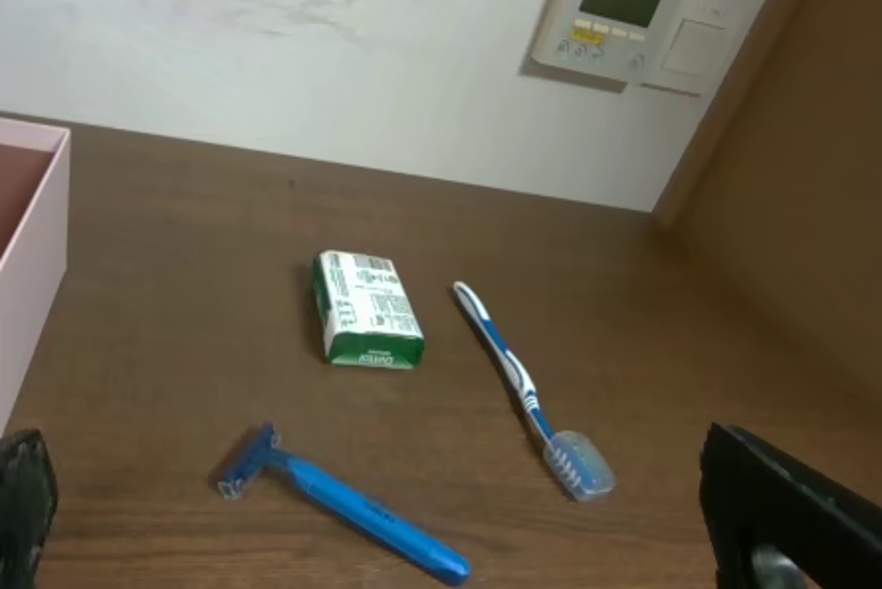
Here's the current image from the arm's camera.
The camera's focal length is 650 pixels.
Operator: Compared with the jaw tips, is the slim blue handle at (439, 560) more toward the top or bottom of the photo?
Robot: bottom
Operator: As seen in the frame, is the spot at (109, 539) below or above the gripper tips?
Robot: below
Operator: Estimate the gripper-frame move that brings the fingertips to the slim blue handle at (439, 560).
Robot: 3.3 cm to the right / 17.2 cm down / 12.0 cm forward
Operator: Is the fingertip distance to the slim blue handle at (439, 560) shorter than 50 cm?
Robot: yes
